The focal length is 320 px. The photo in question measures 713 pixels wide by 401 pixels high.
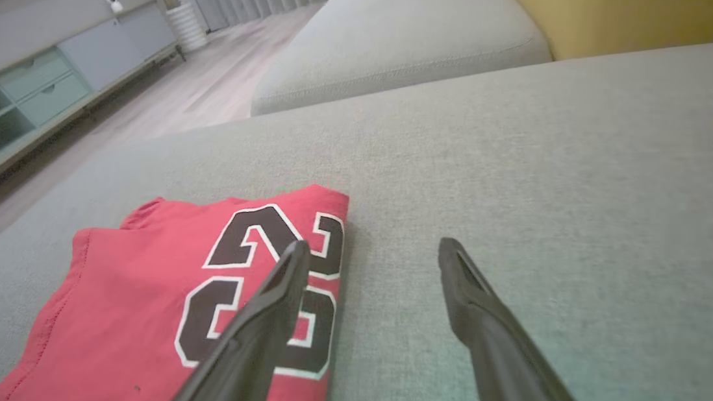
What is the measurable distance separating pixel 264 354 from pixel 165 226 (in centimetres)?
18.4

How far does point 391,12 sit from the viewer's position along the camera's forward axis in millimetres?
680

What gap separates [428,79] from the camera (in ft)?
1.759

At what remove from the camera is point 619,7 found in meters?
0.396

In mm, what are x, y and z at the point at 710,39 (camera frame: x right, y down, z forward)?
(451, -207, 378)

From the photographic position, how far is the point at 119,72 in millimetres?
2354

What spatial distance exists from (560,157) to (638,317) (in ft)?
0.374

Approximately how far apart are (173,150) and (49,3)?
2.926m

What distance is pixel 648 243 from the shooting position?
0.150m

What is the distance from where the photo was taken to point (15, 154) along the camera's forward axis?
1.736m

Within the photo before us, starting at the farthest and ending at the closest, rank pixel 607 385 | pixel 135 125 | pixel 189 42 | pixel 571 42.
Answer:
pixel 189 42 > pixel 135 125 > pixel 571 42 > pixel 607 385

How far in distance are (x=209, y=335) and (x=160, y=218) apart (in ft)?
0.432

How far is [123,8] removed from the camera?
265.0 cm

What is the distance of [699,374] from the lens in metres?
0.109

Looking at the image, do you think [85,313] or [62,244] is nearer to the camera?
[85,313]

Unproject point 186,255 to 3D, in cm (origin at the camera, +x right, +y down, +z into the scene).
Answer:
(-9.7, 3.1, 18.3)

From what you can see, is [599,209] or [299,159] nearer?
[599,209]

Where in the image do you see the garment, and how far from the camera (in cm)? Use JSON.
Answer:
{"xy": [149, 302], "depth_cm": 16.9}
